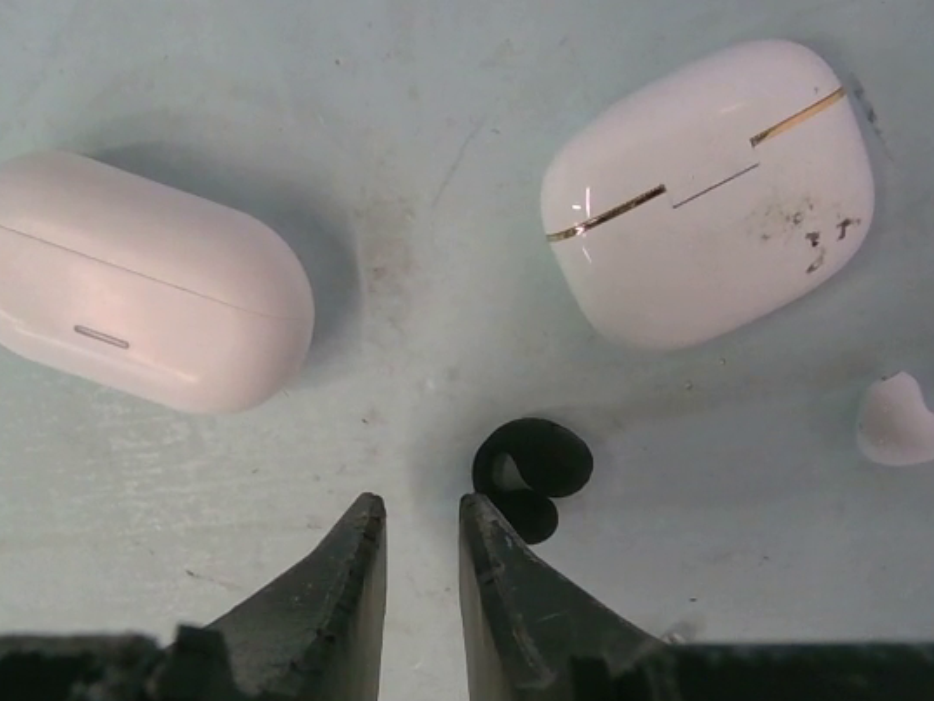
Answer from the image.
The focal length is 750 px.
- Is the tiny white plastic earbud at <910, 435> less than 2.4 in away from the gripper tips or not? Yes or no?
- no
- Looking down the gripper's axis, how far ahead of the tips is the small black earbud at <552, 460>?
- 0.9 cm in the pointing direction.
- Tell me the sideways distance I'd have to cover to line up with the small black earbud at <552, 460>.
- 2.7 cm right to line up with the small black earbud at <552, 460>.
